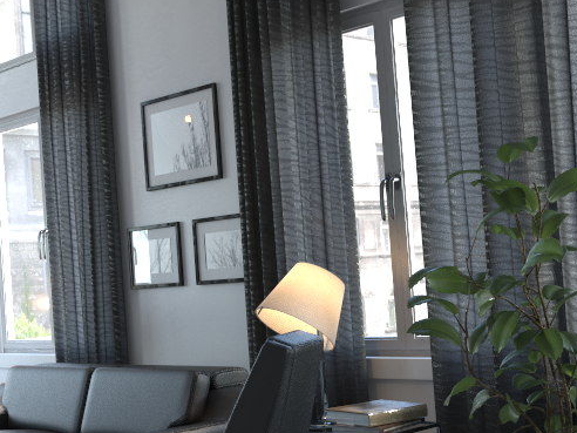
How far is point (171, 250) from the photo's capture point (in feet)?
17.3

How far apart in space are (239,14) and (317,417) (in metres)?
1.89

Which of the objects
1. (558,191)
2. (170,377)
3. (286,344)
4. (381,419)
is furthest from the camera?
(170,377)

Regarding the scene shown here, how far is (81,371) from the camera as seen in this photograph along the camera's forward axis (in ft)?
15.5

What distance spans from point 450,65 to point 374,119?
576 mm

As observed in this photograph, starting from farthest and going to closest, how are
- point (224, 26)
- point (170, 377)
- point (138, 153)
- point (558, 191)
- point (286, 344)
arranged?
point (138, 153) → point (224, 26) → point (170, 377) → point (558, 191) → point (286, 344)

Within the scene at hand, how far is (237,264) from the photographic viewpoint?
4.94 metres

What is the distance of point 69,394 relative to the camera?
15.5 ft

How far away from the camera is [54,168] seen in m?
5.86

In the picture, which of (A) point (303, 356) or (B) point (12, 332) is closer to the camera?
(A) point (303, 356)

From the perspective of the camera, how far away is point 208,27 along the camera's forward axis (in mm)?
5082

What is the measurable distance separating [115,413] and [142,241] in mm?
1249

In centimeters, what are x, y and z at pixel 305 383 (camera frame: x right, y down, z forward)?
(5, 46, 289)

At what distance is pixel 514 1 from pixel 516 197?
939 mm

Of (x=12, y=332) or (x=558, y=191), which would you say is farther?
(x=12, y=332)

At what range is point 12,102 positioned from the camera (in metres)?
6.37

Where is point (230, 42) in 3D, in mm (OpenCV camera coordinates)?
(-271, -806, 4836)

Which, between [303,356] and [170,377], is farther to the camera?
[170,377]

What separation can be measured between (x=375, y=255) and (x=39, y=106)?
106 inches

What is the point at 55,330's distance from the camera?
5.86m

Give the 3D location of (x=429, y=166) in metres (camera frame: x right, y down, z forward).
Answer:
(0.54, -0.19, 4.01)

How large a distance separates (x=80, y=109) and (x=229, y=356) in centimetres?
167

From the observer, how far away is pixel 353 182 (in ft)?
14.8
